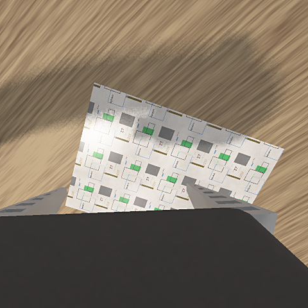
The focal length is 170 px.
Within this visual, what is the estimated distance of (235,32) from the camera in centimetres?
22.7

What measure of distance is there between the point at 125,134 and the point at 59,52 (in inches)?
5.61

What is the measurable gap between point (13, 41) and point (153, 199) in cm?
30.4

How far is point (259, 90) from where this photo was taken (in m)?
0.247

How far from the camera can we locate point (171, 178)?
0.279 m

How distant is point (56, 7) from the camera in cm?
20.9

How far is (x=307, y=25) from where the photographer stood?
22.8 centimetres

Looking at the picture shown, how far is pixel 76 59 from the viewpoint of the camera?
0.226 metres

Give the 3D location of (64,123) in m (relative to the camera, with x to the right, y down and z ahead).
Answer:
(-0.137, -0.046, 0.248)

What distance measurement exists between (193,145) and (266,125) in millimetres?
106

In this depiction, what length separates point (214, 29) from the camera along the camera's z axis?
22.4cm

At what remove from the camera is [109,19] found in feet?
0.707

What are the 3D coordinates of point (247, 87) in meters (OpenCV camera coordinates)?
(0.127, -0.091, 0.245)

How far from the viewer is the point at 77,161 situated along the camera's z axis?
0.869 ft

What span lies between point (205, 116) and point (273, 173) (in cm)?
14.4

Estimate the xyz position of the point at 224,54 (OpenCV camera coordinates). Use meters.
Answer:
(0.091, -0.131, 0.233)
